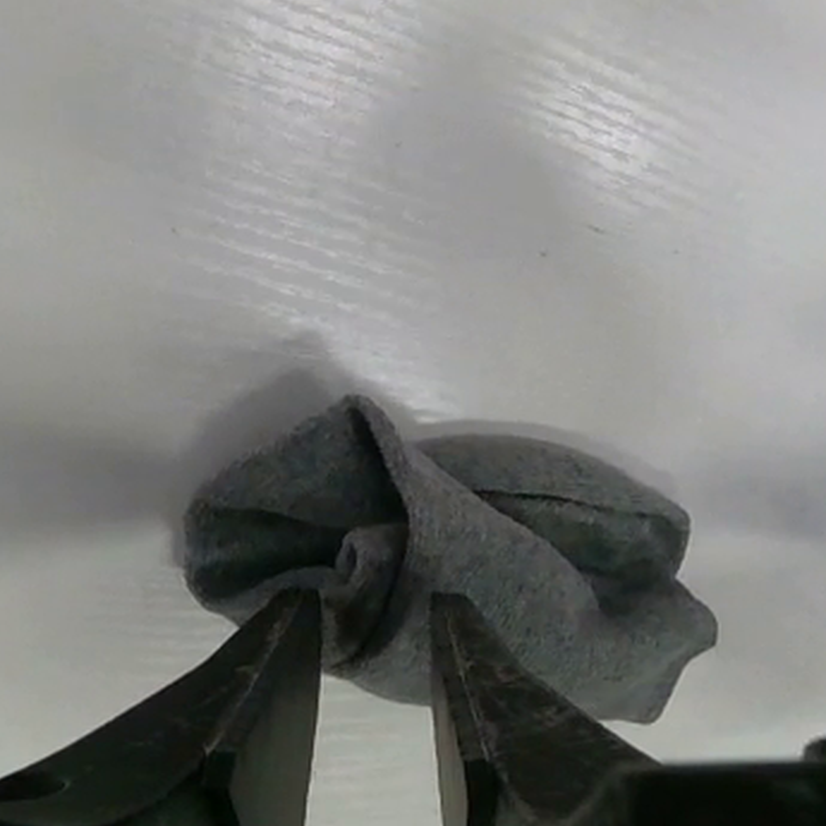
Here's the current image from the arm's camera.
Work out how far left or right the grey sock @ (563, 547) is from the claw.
Roughly 1.4 inches to the right for the grey sock.
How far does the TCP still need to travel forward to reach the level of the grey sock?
Looks like 1.1 inches.
